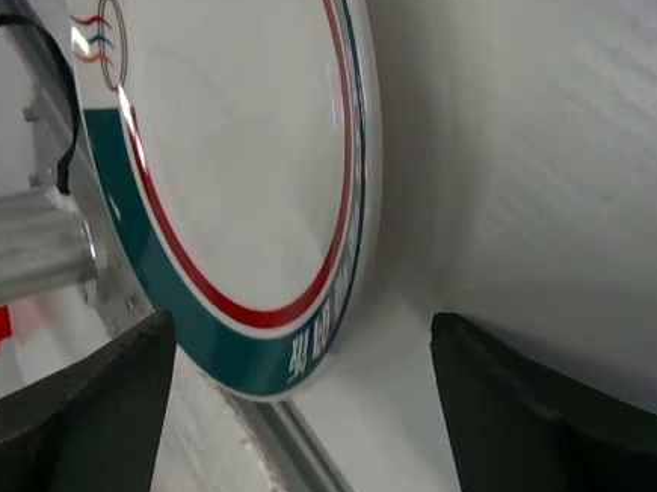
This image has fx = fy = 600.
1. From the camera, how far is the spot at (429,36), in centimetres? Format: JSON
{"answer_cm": 13.0}
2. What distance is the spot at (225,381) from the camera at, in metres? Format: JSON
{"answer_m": 0.210}
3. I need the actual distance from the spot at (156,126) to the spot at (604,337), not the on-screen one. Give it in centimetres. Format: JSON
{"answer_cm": 19.8}
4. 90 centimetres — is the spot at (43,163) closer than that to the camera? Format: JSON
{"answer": true}
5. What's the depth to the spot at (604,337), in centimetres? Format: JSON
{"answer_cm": 11.6}
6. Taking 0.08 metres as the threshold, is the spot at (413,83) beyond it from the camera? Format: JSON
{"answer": true}
